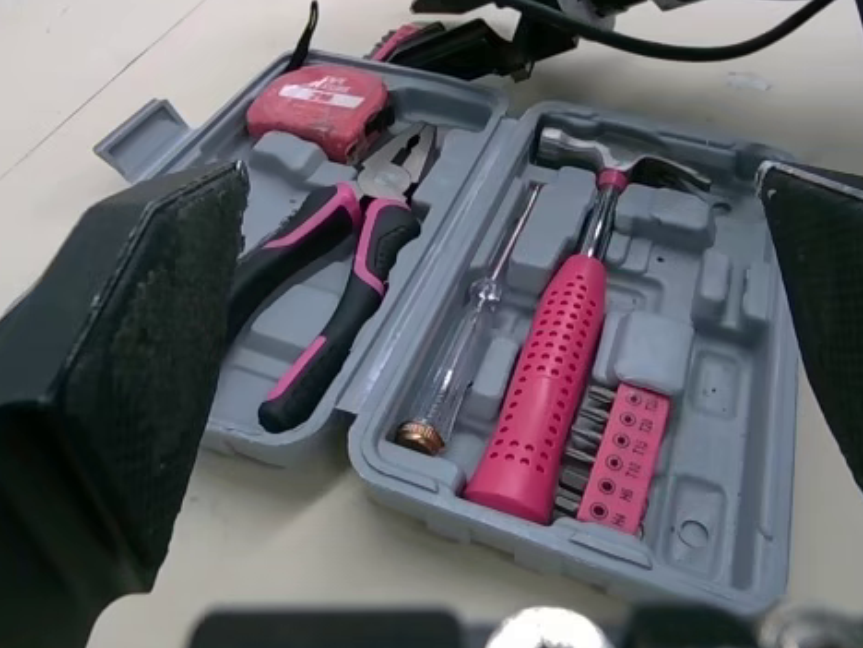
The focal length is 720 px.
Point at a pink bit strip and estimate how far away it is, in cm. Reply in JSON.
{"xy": [607, 444], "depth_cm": 20.3}
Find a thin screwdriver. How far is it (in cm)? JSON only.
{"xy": [472, 331], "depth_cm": 23.8}
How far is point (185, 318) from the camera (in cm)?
7.5
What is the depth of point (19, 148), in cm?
35.3
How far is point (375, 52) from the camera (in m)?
0.386
